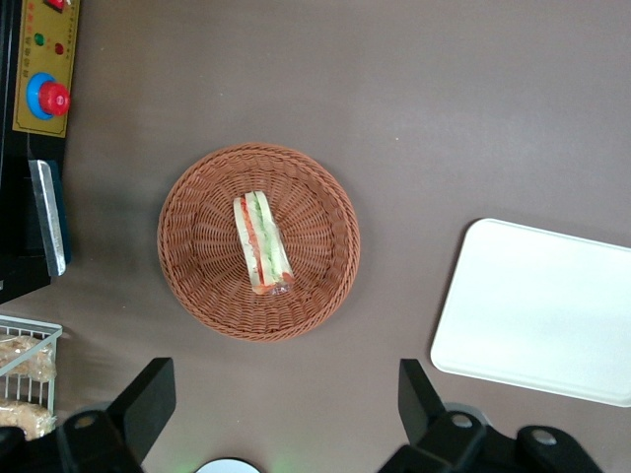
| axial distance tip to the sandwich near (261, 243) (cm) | 35.1 |
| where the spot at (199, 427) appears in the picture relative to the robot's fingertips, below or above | below |
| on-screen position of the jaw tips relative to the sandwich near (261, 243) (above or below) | below |
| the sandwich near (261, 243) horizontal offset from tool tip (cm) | left 6.1 |
